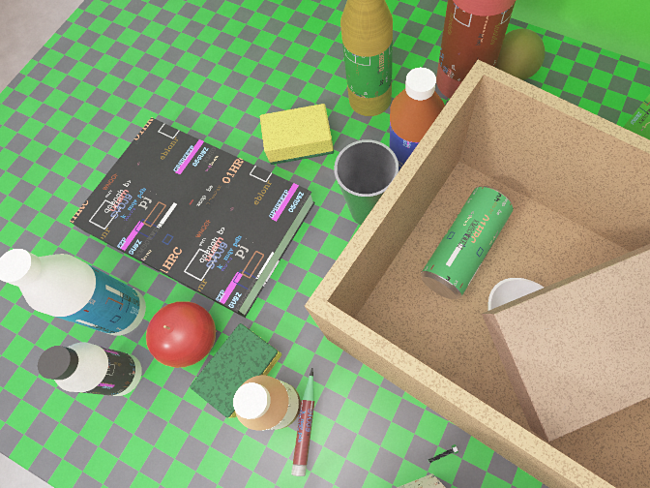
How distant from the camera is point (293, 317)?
1.876ft

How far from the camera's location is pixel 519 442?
343mm

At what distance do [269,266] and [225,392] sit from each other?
0.491ft

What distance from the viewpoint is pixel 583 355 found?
15.68 inches

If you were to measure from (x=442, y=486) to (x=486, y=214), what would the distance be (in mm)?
286

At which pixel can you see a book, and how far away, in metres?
(196, 214), 0.599 metres

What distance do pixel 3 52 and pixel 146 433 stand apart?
198.2 cm

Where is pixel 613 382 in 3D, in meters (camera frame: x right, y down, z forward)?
(0.251, 0.121, 0.394)

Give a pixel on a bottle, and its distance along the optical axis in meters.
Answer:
[73,290], 0.473 meters

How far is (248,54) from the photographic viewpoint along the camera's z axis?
72.0 cm

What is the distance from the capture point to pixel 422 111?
0.490m

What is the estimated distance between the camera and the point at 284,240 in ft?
1.934

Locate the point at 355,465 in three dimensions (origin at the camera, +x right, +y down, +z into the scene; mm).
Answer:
(33, 235, 507)

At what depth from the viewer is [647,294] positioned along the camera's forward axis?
402 mm

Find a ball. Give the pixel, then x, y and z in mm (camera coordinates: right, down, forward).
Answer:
(521, 53), at (255, -247, 597)

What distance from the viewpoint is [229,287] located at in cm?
56.1

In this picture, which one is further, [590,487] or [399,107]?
[399,107]

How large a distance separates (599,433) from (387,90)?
0.476 m
